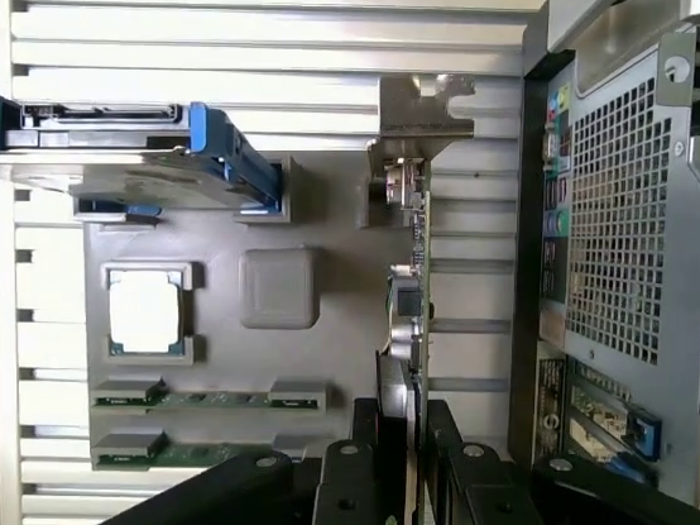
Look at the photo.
**Question:** In this picture, how far from the camera is the spot at [119, 74]?
**Answer:** Its depth is about 13.0 inches.

**Question:** How far from the camera would you say the spot at [641, 340] is?
**Answer:** 7.5 inches or so.

**Question:** I'd like the distance from the camera to the spot at [479, 432].
**Answer:** About 12.8 inches.

**Question:** Please tell me the depth of the spot at [54, 421] as seen from the camera.
**Answer:** Maybe 13.3 inches.

